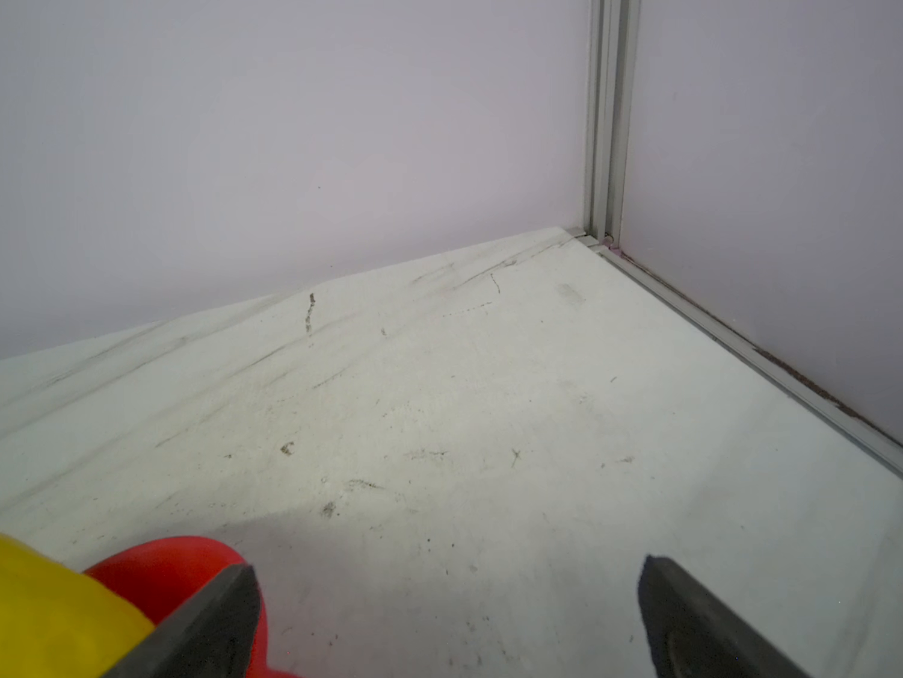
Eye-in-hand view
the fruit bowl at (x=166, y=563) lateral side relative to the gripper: left
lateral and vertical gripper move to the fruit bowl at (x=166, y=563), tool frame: 9.7 cm left / 4.1 cm down
